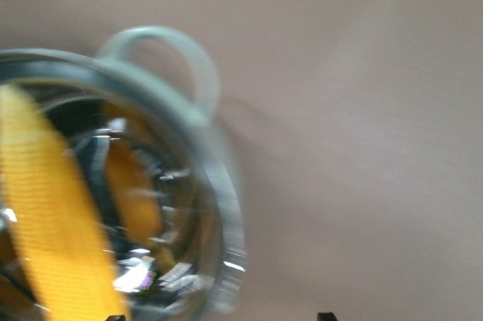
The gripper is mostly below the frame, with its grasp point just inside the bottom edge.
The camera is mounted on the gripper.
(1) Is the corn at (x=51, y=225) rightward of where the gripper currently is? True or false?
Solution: False
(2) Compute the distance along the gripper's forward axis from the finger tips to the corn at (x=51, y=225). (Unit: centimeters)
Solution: 4.1 cm
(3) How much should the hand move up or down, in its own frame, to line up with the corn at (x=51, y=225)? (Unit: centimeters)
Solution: Up by 4.0 cm
